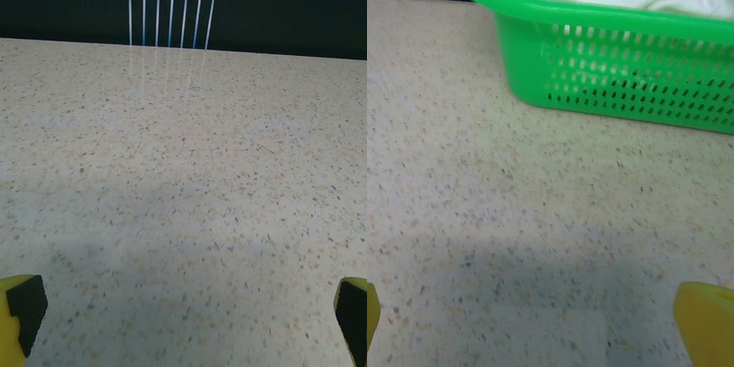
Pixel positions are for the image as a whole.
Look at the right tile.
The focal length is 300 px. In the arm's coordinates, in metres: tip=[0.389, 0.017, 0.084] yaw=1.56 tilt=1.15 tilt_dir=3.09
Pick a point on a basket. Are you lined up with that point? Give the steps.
Basket: pixel (642, 69)
Where the gripper would land if lowered straight down: (514, 346)
Error right in the picture ≈ 0.081 m
Error up in the picture ≈ 0.155 m
Picture right, in the arm's axes = (cos(yaw), sin(yaw)) = (cos(1.56), sin(1.56)) = (0.011, 1.000)
Picture up, in the arm's axes = (-sin(yaw), cos(yaw)) = (-1.000, 0.011)
Move = error right * picture right + error up * picture up = 0.081 * (0.011, 1.000) + 0.155 * (-1.000, 0.011) = (-0.154, 0.083) m
Goal = tip + move = (0.389, 0.017) + (-0.154, 0.083) = (0.235, 0.100) m
Distance to move = sqrt((-0.154)^2 + 0.083^2) = 0.175 m
Lined up (within 0.02 m)? 0.175 >= 0.02, so no
